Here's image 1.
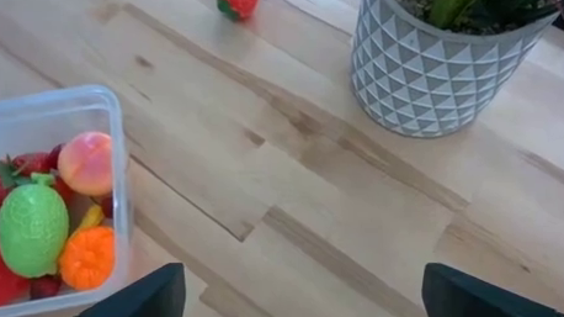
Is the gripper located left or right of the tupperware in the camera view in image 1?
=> right
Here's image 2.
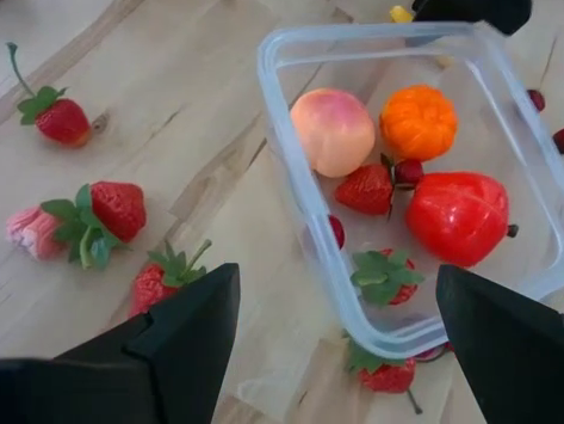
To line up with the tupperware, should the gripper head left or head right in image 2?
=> right
